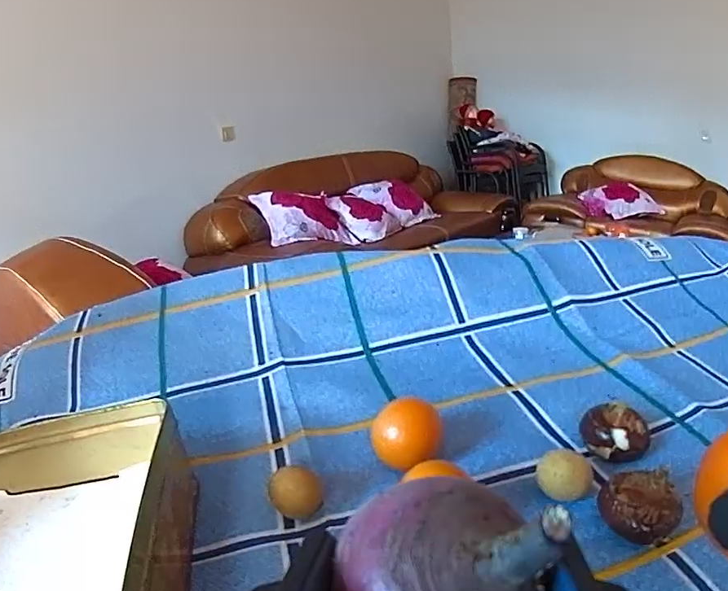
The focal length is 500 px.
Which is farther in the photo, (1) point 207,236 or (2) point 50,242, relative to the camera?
(1) point 207,236

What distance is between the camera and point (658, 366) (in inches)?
12.40

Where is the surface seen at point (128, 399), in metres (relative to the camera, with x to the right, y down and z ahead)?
(-0.178, 0.067, 0.338)

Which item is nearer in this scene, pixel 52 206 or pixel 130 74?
pixel 52 206

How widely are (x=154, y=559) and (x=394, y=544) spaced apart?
119mm

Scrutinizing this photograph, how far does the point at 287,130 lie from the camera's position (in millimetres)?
3120

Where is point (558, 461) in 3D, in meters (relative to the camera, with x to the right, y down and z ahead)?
(0.089, 0.074, 0.206)

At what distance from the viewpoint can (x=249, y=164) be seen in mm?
2948

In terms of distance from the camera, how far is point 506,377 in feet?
1.075

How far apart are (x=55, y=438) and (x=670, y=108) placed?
4.347 meters

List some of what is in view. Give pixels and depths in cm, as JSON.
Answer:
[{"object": "gold tin", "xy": [46, 429], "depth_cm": 24.4}, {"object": "small yellow-brown fruit", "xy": [296, 492], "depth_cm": 21.6}, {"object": "pale round fruit", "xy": [563, 475], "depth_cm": 20.2}, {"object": "purple round fruit", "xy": [441, 584], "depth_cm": 8.0}]

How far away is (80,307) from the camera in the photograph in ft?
3.560

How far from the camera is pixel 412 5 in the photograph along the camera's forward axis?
3.827m

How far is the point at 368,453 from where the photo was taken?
0.264 metres

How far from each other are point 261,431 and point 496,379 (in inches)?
6.28

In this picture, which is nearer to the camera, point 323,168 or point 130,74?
point 130,74

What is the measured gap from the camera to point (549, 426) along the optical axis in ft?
0.884

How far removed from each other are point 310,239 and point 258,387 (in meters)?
2.113
